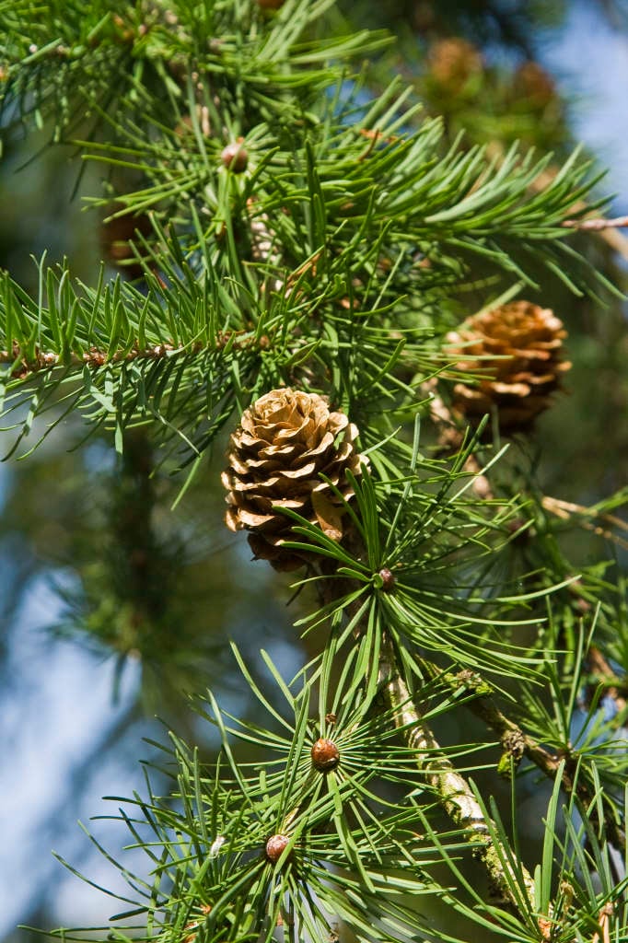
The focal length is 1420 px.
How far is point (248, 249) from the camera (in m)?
0.301
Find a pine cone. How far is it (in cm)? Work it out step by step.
Position in the image: (288, 471)
Opposite edges: (266, 558), (308, 394)
Size in pixels = √((308 - 266)² + (558 - 394)²) = 169 px
True size ≈ 3.1 cm
Distance from the camera = focal length · true size / size in pixels = 1420 · 3.1 / 169 = 26.0 cm
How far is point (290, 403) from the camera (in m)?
0.261
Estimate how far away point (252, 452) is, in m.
0.264
